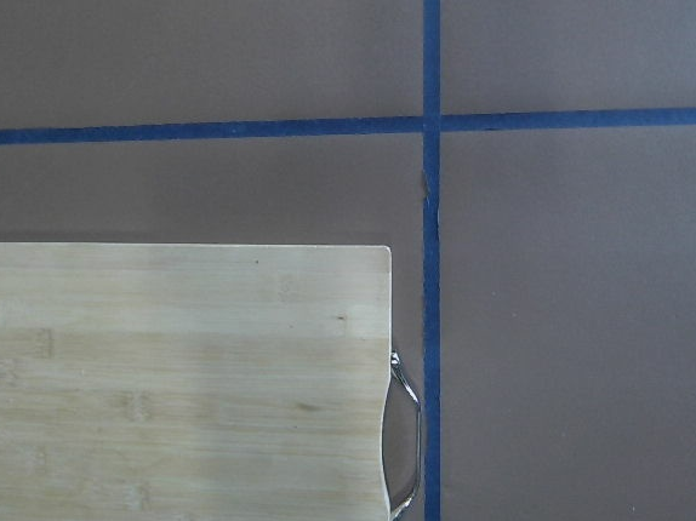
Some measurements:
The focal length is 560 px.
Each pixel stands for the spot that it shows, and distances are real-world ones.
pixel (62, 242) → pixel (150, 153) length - 0.084 meters.
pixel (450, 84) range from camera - 0.340 meters.
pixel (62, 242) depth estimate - 0.370 meters.
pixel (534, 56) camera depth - 0.334 meters.
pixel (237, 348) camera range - 0.348 meters.
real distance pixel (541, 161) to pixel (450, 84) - 0.073 meters.
